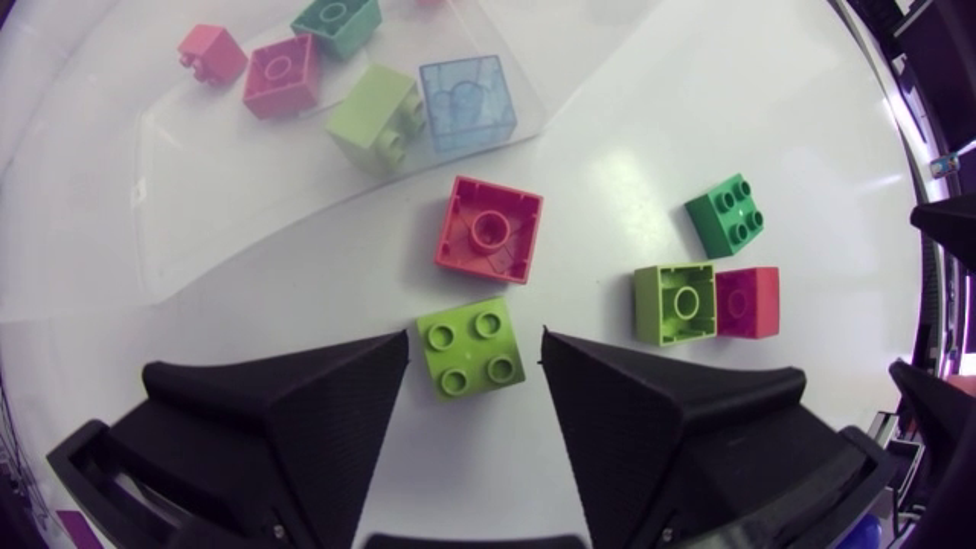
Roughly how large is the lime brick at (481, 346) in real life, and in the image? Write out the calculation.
Real span ≈ 3.1 cm
Endpoints: (427, 361), (514, 338)
Span in pixels = √((514 - 427)² + (361 - 338)²) = 90 px
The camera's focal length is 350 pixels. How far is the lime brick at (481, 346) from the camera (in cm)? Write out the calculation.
Depth = focal length × real span / span in pixels = 350 × 3.1 / 90 = 12.1 cm
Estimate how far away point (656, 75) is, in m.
0.156
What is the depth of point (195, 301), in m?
0.128
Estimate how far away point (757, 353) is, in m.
0.139
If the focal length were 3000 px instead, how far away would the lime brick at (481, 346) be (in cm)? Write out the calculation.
Depth = focal length × real span / span in pixels = 3000 × 3.1 / 90 = 103.3 cm
